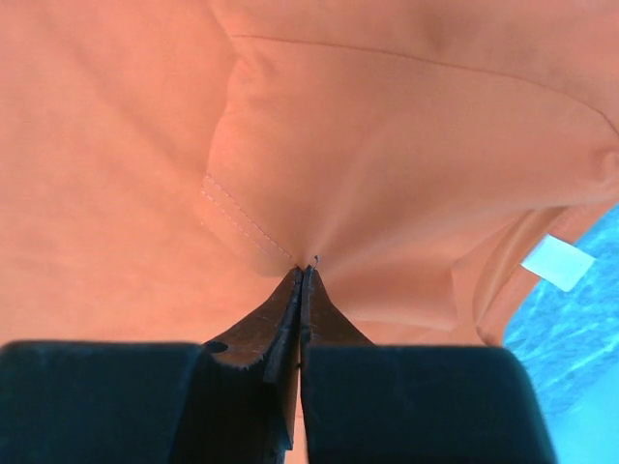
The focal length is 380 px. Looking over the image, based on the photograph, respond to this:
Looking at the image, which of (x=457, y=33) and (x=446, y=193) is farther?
(x=446, y=193)

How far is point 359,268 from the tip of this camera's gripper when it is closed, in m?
0.05

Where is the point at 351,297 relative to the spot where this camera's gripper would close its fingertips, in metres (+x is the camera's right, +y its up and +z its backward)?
(0.024, -0.017, -0.053)

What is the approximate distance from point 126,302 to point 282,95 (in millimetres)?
132

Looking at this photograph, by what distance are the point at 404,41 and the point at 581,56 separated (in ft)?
0.28

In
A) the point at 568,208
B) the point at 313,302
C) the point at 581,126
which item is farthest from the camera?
the point at 568,208

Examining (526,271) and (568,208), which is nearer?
(568,208)

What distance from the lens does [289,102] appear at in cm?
15.6

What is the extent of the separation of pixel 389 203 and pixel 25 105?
0.15m

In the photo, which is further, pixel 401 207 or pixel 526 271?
pixel 526 271

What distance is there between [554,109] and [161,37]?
17.7 centimetres

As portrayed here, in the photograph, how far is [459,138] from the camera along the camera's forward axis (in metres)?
0.18

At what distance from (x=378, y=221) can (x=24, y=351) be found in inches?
6.29

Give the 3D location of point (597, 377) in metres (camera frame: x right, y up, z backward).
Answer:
(0.276, -0.145, -0.371)

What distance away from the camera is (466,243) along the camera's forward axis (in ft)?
0.71

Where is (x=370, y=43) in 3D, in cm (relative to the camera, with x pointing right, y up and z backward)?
(2.1, 7.5, -15.1)

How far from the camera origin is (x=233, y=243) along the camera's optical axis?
18.7 centimetres

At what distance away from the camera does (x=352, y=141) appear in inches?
6.67

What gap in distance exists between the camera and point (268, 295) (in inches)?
8.40

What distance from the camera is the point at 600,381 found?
1.234 ft

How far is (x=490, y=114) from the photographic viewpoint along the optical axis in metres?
0.18

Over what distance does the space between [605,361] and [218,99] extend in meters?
0.41

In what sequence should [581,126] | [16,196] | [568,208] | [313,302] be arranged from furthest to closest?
[568,208]
[581,126]
[16,196]
[313,302]

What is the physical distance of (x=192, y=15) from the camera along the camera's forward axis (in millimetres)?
134

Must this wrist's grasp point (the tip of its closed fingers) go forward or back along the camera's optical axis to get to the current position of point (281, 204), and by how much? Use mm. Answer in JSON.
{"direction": "forward", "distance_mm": 28}

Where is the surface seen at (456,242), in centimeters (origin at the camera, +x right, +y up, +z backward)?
(7.6, -0.7, -20.9)

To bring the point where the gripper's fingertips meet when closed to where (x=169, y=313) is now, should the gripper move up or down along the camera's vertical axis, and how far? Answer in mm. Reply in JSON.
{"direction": "down", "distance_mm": 27}
